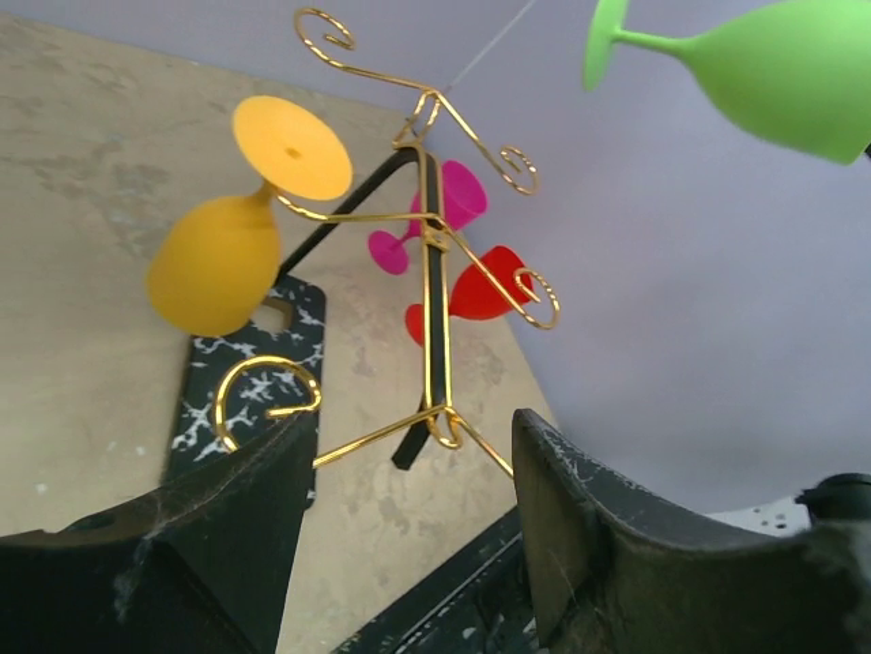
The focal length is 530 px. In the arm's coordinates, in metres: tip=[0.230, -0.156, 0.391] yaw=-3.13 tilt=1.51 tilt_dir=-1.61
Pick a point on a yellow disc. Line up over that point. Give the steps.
Yellow disc: pixel (294, 150)
Spot straight below the gripper: (69, 612)
Offset right in the image ≈ -0.025 m (measured in the arm's xy plane; from this camera angle, the point appears right of the landing spot)
Offset up in the image ≈ 0.205 m
Image right, in the arm's axes = (cos(yaw), sin(yaw)) = (cos(-3.13), sin(-3.13)) = (-1.000, -0.012)
Image up, in the arm's axes = (-sin(yaw), cos(yaw)) = (0.012, -1.000)
Move = offset right × image right + offset up × image up = -0.025 × (-1.000, -0.012) + 0.205 × (0.012, -1.000) = (0.027, -0.205) m
New position = tip + move = (0.230, -0.156) + (0.027, -0.205) = (0.257, -0.361) m
Length of the move = √(0.027² + (-0.205)²) = 0.207 m
Lined up to begin with (within 0.02 m)? 0.207 ≥ 0.02, so no
